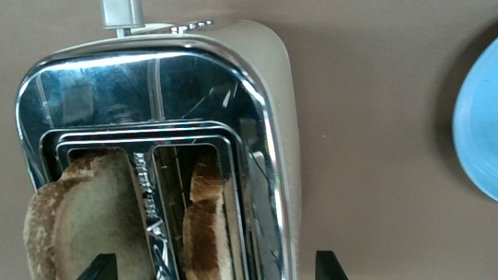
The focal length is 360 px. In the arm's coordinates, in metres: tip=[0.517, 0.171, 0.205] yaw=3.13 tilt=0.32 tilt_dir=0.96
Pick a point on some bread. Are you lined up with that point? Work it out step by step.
Bread: at (207, 253)
Where the gripper would land: (230, 225)
Gap right in the image: about -0.008 m
Gap up in the image: about -0.005 m
Image right, in the arm's axes = (cos(yaw), sin(yaw)) = (cos(3.13), sin(3.13)) = (-1.000, 0.012)
Image up, in the arm's axes = (-sin(yaw), cos(yaw)) = (-0.012, -1.000)
Move = gap right * image right + gap up * image up = -0.008 * (-1.000, 0.012) + (-0.005) * (-0.012, -1.000) = (0.008, 0.005) m
New position = tip + move = (0.517, 0.171) + (0.008, 0.005) = (0.525, 0.176) m
Distance to move = sqrt(0.008^2 + 0.005^2) = 0.009 m
Lined up (within 0.02 m)? 0.009 < 0.02, so yes
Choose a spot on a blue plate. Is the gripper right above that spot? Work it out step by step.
Blue plate: at (492, 122)
Where the gripper would land: (230, 225)
Gap right in the image: about 0.208 m
Gap up in the image: about 0.001 m
Image right, in the arm's axes = (cos(yaw), sin(yaw)) = (cos(3.13), sin(3.13)) = (-1.000, 0.012)
Image up, in the arm's axes = (-sin(yaw), cos(yaw)) = (-0.012, -1.000)
Move = gap right * image right + gap up * image up = 0.208 * (-1.000, 0.012) + 0.001 * (-0.012, -1.000) = (-0.208, 0.001) m
New position = tip + move = (0.517, 0.171) + (-0.208, 0.001) = (0.309, 0.172) m
Distance to move = sqrt((-0.208)^2 + 0.001^2) = 0.208 m
Lined up (within 0.02 m)? 0.208 >= 0.02, so no
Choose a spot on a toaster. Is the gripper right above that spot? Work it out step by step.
Toaster: at (156, 92)
Where the gripper would land: (230, 225)
Gap right in the image: about -0.037 m
Gap up in the image: about 0.070 m
Image right, in the arm's axes = (cos(yaw), sin(yaw)) = (cos(3.13), sin(3.13)) = (-1.000, 0.012)
Image up, in the arm's axes = (-sin(yaw), cos(yaw)) = (-0.012, -1.000)
Move = gap right * image right + gap up * image up = -0.037 * (-1.000, 0.012) + 0.070 * (-0.012, -1.000) = (0.036, -0.070) m
New position = tip + move = (0.517, 0.171) + (0.036, -0.070) = (0.553, 0.101) m
Distance to move = sqrt(0.036^2 + (-0.070)^2) = 0.079 m
Lined up (within 0.02 m)? 0.079 >= 0.02, so no
